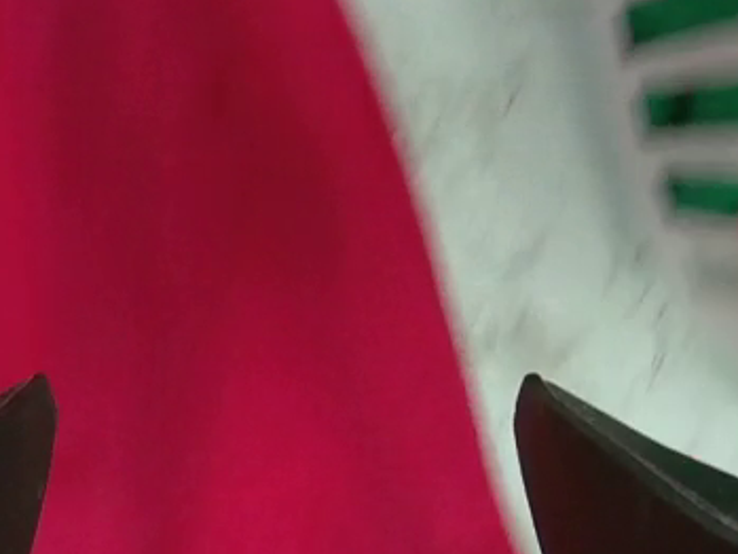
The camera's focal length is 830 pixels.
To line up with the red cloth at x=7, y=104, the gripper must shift left.
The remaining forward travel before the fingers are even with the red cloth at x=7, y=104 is 3.6 in.
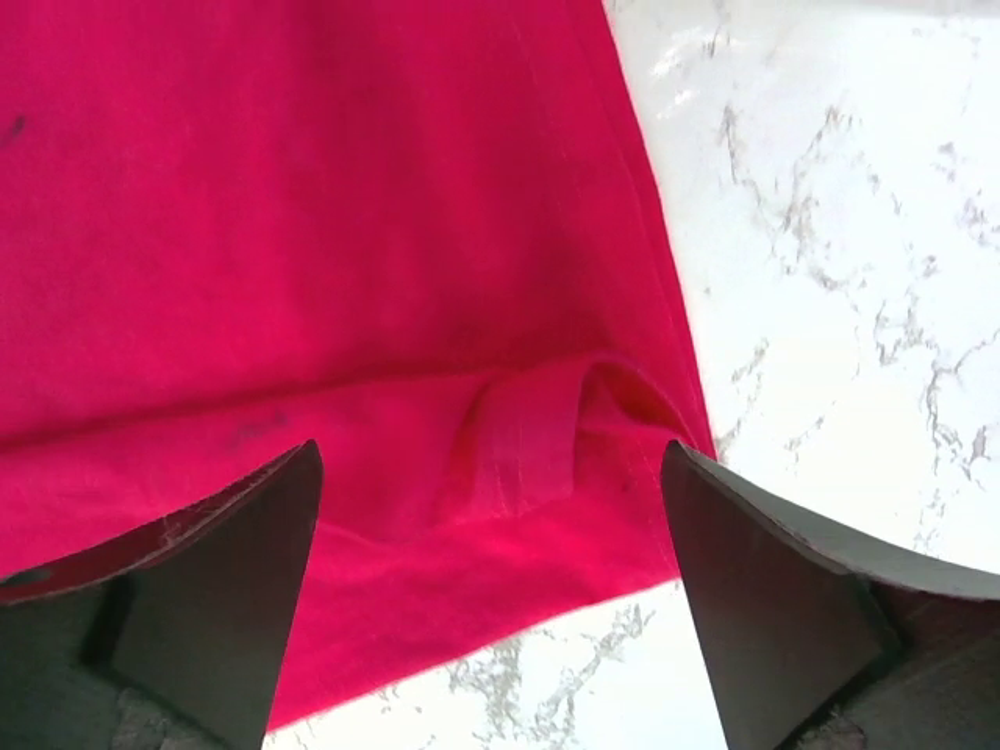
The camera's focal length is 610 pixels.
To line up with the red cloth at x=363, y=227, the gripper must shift left.
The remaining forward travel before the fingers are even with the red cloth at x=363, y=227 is 2.4 in.
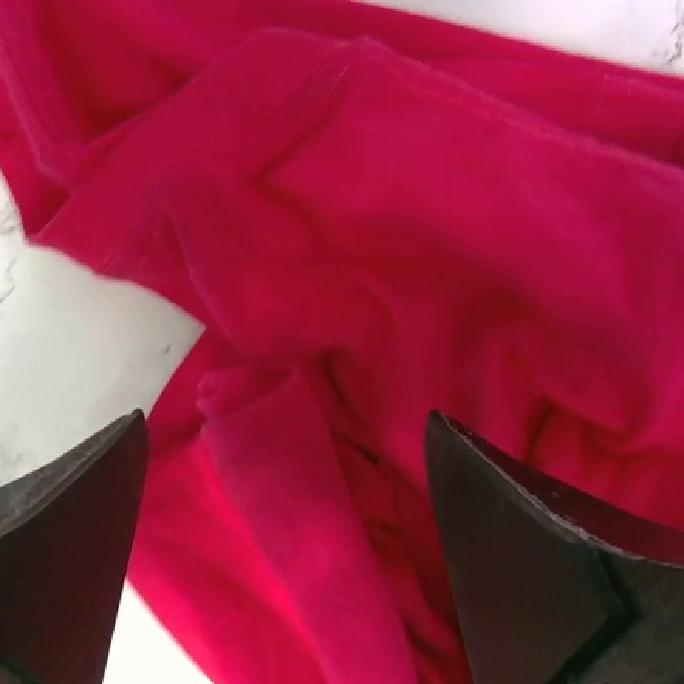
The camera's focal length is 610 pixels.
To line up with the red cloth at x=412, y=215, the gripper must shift right.
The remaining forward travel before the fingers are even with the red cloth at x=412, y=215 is 1.4 in.
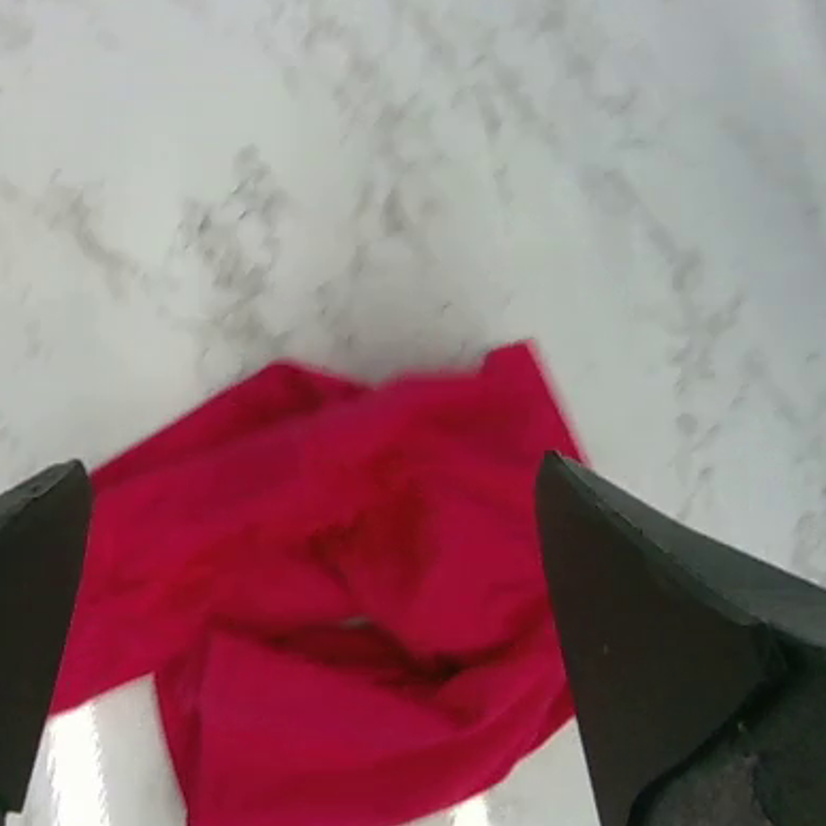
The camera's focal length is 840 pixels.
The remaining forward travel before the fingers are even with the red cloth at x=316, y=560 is 4.3 in.
